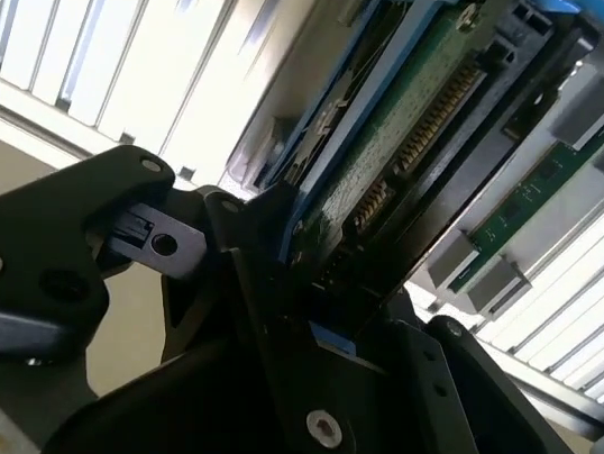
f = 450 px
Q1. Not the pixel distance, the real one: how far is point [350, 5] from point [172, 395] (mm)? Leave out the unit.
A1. 209

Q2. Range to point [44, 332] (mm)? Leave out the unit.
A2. 63

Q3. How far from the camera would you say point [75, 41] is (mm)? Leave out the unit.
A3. 247

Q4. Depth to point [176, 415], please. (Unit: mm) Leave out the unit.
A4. 65

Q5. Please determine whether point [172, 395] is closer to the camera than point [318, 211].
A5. Yes

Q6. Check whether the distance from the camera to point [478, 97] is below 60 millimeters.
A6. No

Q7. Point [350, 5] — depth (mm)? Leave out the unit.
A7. 221

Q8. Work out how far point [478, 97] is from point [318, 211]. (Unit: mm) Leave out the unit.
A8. 52

